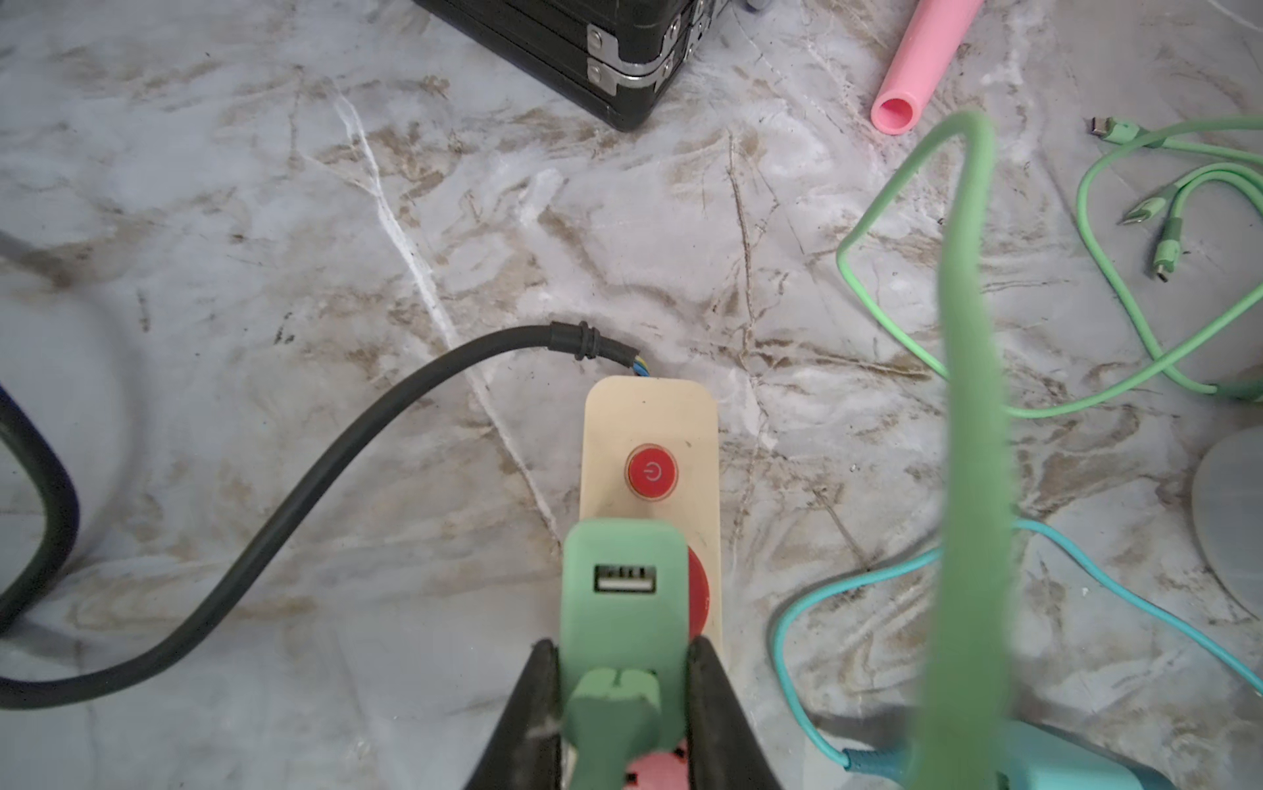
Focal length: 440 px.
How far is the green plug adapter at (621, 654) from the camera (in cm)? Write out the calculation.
True size ≈ 2.5 cm
Edges: (558, 653), (685, 656)
Apparent size = sqrt((685 - 558)^2 + (656 - 653)^2) = 127 px
Distance = focal length * true size / apparent size = 440 * 2.5 / 127 = 8.7 cm
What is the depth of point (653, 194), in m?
0.20
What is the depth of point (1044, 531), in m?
0.18
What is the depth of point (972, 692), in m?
0.16
